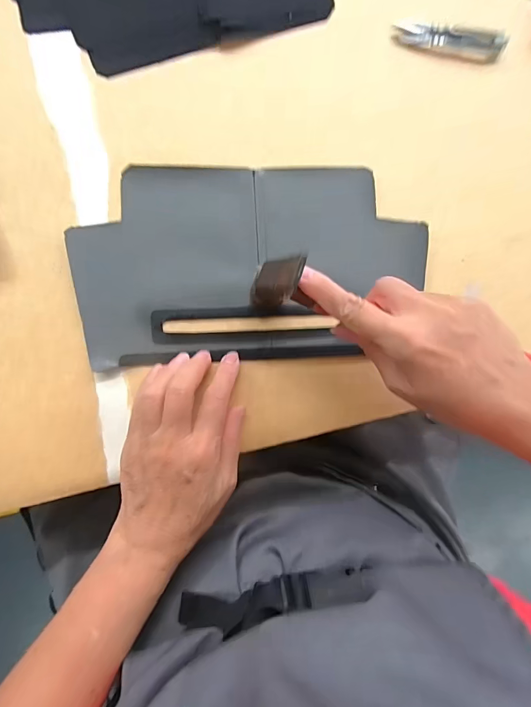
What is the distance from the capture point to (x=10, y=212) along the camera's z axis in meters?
0.31

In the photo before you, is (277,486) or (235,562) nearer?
(235,562)

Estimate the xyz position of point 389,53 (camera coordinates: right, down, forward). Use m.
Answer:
(0.112, -0.269, 0.345)

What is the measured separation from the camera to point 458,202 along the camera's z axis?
34.6 centimetres

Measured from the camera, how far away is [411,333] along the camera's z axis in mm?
237

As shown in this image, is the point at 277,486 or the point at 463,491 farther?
the point at 463,491

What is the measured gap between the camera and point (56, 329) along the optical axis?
1.014ft

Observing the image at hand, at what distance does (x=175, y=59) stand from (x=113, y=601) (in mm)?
423

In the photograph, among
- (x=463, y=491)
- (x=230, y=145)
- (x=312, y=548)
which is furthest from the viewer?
(x=463, y=491)

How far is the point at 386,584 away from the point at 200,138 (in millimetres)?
353

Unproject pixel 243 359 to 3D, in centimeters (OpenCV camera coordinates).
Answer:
(-1.8, 0.5, 32.2)

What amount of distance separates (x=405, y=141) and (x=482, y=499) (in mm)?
1232

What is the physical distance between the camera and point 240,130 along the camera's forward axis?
332 millimetres

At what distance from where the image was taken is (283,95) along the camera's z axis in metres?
0.34

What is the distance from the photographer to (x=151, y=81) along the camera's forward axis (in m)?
0.33

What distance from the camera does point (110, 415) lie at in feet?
1.02

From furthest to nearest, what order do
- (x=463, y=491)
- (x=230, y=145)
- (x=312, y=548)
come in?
(x=463, y=491) > (x=230, y=145) > (x=312, y=548)

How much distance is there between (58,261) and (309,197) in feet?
0.71

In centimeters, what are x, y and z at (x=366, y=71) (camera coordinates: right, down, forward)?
(9.0, -25.2, 34.3)

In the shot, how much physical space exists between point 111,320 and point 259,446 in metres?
0.16

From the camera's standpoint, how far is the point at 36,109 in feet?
1.04

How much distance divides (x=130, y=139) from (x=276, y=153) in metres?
0.12

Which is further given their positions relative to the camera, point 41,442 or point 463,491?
point 463,491
